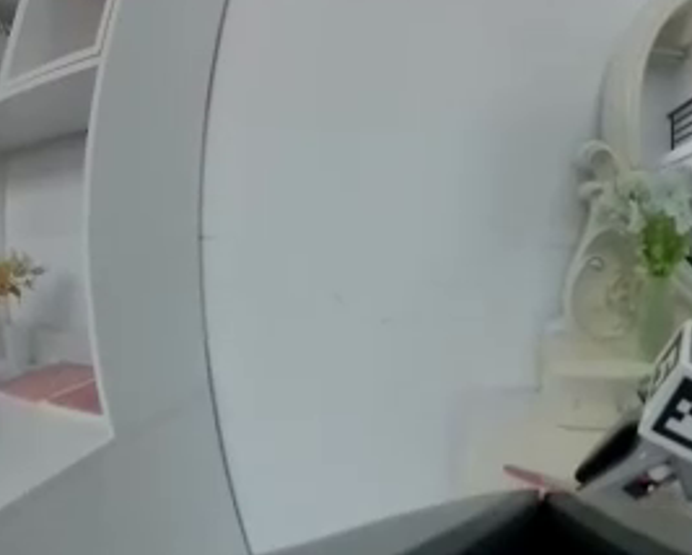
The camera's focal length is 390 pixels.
The point at (312, 200) vs the point at (636, 278): is the first one nearer the camera? Reply YES or NO.
NO
I'd like the distance from the camera to the point at (506, 118). Give it in millimeters. Roughly is fine. Digits only.
550
quick q: the point at (384, 455) farther from cam than the point at (662, 118)? Reply YES or NO.
YES
Based on this photo, what's the distance between the point at (395, 372) and the point at (636, 278), in millimeters? Roughly is fine. Digits only.
414
